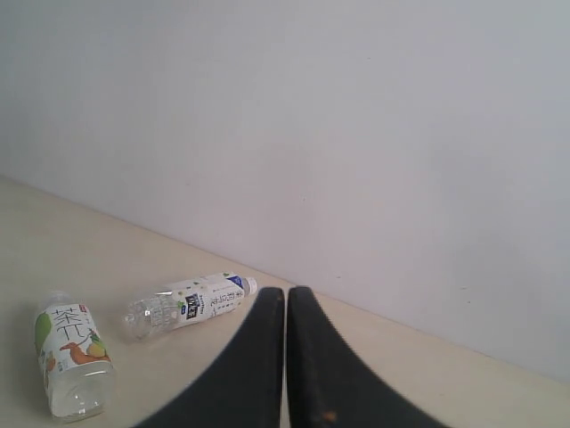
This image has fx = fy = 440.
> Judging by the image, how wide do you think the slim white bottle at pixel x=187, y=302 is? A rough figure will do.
6 centimeters
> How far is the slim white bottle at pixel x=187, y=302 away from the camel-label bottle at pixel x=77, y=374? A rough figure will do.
18 centimeters
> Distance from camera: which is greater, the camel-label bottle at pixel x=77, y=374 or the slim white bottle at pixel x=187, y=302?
the slim white bottle
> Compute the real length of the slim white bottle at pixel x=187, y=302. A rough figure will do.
21 centimeters
